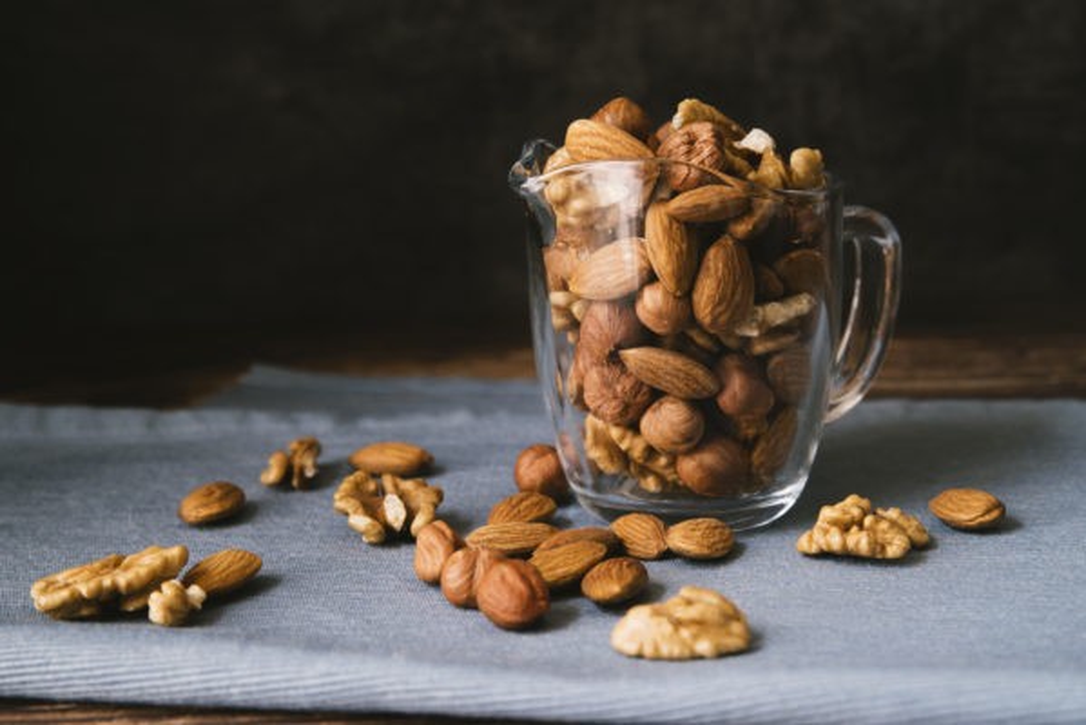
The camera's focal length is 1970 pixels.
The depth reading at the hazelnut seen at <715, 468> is forty-three centimetres.
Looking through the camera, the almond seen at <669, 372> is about forty-two centimetres away.
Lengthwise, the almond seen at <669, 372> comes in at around two centimetres.
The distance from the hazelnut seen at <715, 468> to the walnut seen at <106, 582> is thirteen centimetres.
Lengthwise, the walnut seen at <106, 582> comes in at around three centimetres.
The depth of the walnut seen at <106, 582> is forty centimetres.
